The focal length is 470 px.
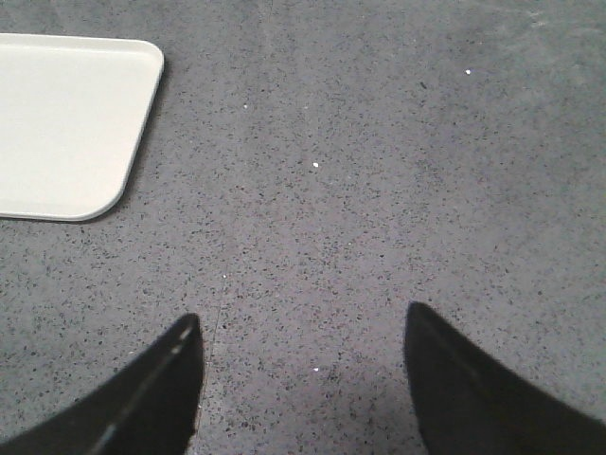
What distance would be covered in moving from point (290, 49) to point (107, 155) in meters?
0.221

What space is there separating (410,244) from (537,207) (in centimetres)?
11.7

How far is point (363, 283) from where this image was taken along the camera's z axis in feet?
1.156

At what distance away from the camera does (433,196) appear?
0.399 metres

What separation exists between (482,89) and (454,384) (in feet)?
1.486

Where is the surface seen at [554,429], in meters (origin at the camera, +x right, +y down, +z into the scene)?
(0.035, 0.029, 0.065)

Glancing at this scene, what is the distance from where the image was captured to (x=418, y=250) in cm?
36.9

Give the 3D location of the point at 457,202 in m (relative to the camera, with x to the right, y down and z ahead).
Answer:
(0.133, -0.012, 0.395)

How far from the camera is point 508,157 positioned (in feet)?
1.390

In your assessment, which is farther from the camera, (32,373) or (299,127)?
(299,127)

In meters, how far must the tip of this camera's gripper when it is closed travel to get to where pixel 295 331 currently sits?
0.221

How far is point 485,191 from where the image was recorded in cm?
40.3

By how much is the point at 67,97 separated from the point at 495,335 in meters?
0.431

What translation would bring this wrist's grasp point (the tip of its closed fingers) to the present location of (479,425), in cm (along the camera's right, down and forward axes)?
(2.2, -0.3, -5.0)

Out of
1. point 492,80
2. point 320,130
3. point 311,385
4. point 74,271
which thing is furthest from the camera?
point 492,80

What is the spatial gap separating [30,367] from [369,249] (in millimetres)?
253

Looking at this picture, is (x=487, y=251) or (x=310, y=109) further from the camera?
(x=310, y=109)

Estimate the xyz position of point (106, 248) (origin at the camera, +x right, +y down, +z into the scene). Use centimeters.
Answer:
(-15.1, 2.5, 36.5)

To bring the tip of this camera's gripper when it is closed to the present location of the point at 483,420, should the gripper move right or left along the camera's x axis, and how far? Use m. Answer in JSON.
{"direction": "right", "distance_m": 0.023}

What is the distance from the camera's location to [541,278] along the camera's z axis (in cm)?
35.8

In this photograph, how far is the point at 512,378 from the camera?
0.261 ft

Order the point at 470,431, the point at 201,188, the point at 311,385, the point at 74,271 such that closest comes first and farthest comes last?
1. the point at 470,431
2. the point at 311,385
3. the point at 74,271
4. the point at 201,188

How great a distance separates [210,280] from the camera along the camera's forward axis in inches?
13.86

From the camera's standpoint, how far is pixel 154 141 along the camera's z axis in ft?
1.399

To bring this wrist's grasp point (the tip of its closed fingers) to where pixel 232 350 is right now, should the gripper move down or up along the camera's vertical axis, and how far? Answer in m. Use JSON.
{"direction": "down", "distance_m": 0.060}

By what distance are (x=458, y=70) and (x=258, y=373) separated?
36.5 cm

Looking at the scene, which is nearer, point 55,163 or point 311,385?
point 311,385
